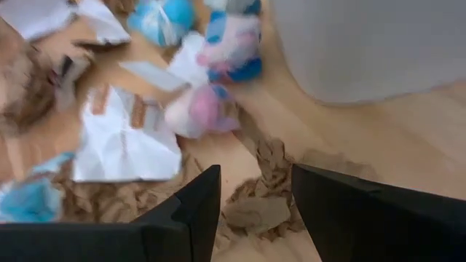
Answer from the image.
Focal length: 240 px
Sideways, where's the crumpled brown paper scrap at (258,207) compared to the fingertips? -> Right by 5 millimeters.
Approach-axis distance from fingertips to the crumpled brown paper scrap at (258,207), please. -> Approx. 28 millimeters.
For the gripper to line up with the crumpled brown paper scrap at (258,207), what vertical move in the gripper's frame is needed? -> Down by 41 millimeters.
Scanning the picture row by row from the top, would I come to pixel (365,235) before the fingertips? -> No.
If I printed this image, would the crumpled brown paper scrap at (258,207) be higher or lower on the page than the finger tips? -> Lower.
